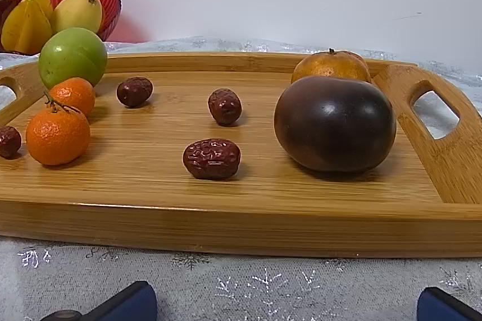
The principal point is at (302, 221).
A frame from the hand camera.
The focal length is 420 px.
Input: Where would the date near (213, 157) be in the camera's coordinate system (x right, y down, z forward)? Give x, y, z in centimetres.
Output: [-3.7, -1.6, 20.3]
